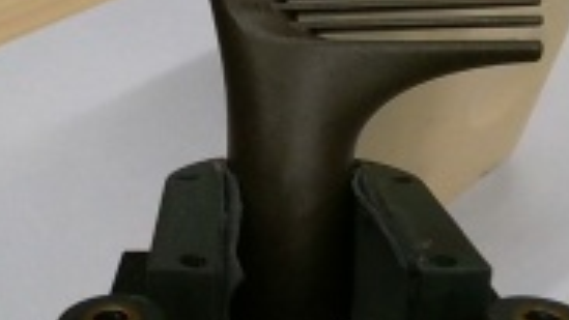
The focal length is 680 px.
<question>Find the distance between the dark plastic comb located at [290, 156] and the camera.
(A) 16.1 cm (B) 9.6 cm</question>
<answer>B</answer>
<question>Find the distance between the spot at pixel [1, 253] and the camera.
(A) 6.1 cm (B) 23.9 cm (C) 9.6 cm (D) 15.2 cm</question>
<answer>B</answer>
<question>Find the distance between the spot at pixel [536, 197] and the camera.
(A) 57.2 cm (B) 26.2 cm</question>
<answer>B</answer>
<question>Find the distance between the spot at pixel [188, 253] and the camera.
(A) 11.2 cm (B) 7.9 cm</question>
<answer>B</answer>
